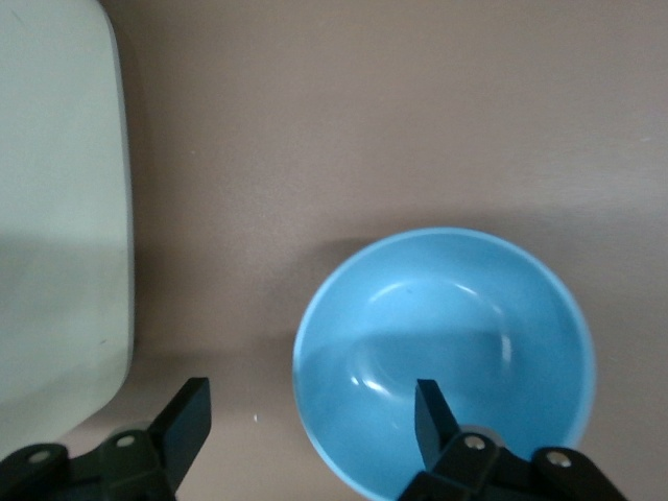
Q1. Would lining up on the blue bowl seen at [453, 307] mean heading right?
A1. Yes

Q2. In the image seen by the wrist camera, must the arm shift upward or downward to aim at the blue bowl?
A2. up

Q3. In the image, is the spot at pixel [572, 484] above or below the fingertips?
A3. Below

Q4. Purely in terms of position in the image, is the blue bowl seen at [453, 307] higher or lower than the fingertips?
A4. Higher

